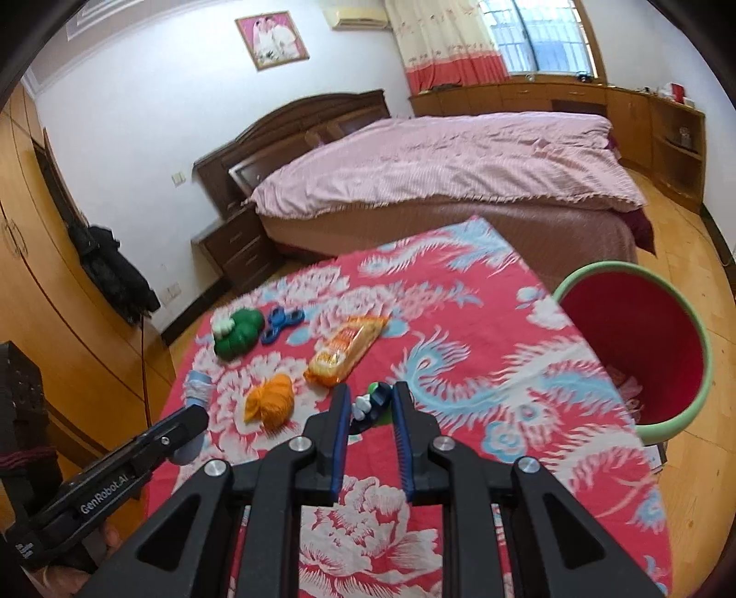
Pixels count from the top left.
Question: Checking: how far is the small green-headed figure keychain at (373, 400) from my camera right now?
A: 0.4 feet B: 0.9 feet
Answer: A: 0.4 feet

Question: Checking: how far is the orange-yellow plastic snack wrapper at (347, 347) from my camera right now?
A: 0.9 feet B: 1.8 feet
Answer: A: 0.9 feet

Question: Checking: how far is point (250, 253) from my camera right now?
A: 5.5 feet B: 10.6 feet
Answer: A: 5.5 feet

Question: Checking: how far is point (365, 299) from my camera right now?
A: 4.8 feet B: 1.2 feet C: 3.0 feet D: 1.9 feet
Answer: B: 1.2 feet

Question: Checking: how far is point (240, 113) from my camera right now?
A: 5.1 feet B: 10.2 feet C: 2.6 feet D: 20.4 feet
Answer: A: 5.1 feet

